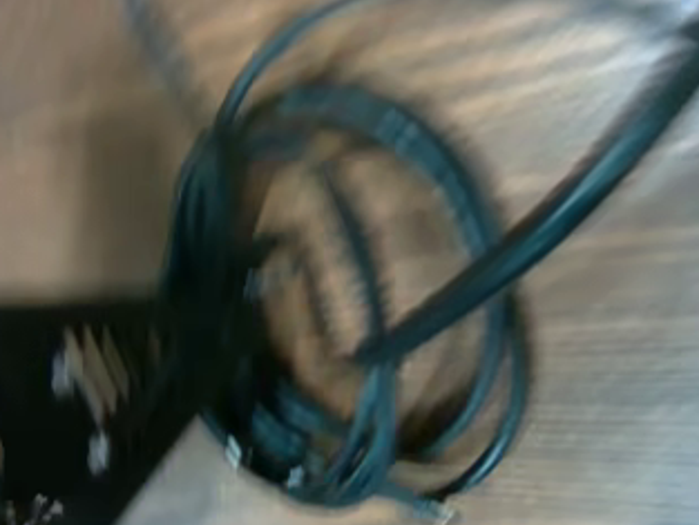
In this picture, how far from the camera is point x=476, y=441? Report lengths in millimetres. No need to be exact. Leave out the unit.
207
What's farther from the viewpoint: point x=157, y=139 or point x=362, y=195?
point x=157, y=139
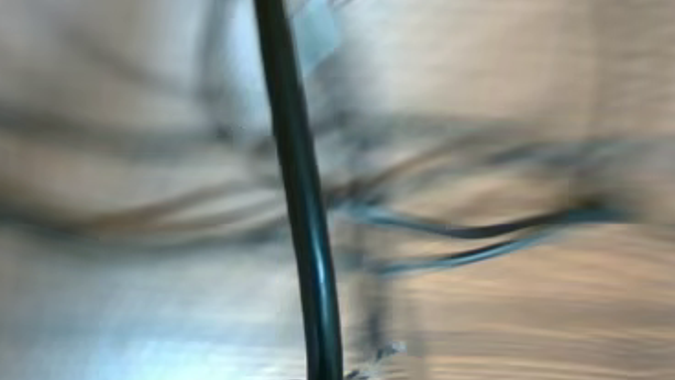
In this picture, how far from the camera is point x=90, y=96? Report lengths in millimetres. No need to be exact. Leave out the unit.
218
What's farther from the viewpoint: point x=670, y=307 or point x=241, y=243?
point x=670, y=307
